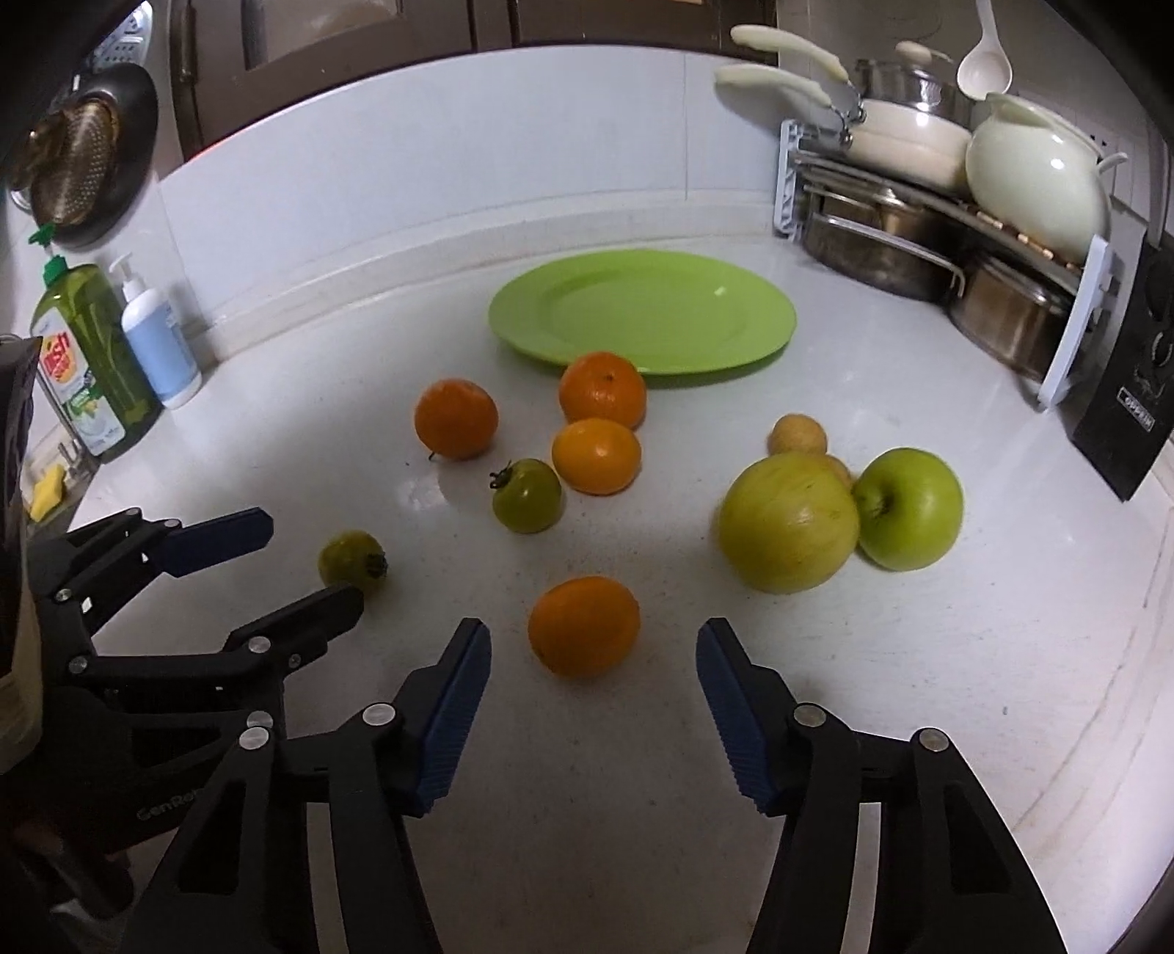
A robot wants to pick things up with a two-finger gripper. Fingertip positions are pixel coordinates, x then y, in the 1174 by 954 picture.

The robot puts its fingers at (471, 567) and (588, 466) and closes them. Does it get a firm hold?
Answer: Yes

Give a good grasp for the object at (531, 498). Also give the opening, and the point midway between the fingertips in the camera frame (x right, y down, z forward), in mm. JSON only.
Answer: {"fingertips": [[463, 542], [596, 483]], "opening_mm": 61, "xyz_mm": [-26, 3, 185]}

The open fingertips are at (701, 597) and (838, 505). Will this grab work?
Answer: Yes

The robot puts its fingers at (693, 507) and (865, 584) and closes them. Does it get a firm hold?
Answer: Yes

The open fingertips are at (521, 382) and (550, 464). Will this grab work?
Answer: No

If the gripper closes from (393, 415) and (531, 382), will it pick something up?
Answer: No

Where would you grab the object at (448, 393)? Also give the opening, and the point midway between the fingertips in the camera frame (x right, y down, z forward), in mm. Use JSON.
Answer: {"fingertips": [[386, 455], [541, 418]], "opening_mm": 82, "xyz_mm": [-66, -34, 217]}

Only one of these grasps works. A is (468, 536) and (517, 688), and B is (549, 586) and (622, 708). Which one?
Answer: B

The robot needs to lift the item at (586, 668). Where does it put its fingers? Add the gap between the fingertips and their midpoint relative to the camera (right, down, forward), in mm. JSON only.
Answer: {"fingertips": [[492, 711], [666, 572]], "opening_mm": 78, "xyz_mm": [-3, 45, 146]}

